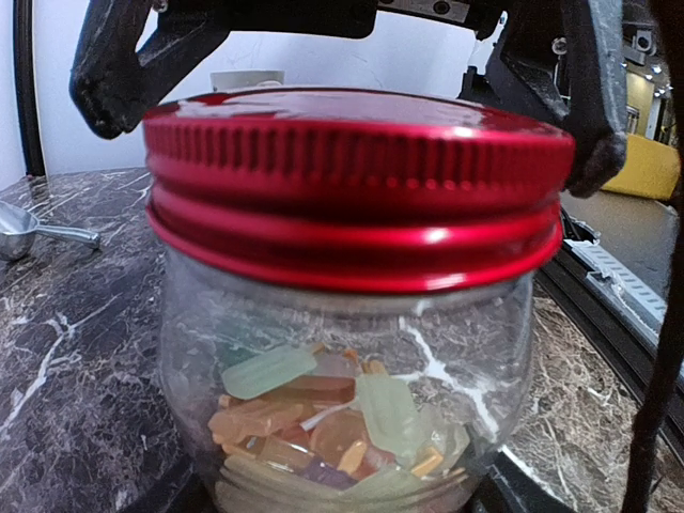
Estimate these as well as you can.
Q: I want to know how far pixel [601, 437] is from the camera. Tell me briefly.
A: From the viewpoint of this photo, pixel [601, 437] is 13.1cm away.
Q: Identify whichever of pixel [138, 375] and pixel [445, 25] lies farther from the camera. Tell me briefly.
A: Between pixel [138, 375] and pixel [445, 25], the more distant from the lens is pixel [445, 25].
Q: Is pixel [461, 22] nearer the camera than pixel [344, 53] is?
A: yes
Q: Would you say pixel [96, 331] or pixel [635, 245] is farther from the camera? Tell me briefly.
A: Between pixel [96, 331] and pixel [635, 245], the object deeper in the scene is pixel [635, 245].
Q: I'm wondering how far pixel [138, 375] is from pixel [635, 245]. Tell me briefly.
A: In the real scene, pixel [635, 245] and pixel [138, 375] are separated by 49.2cm, point to point.
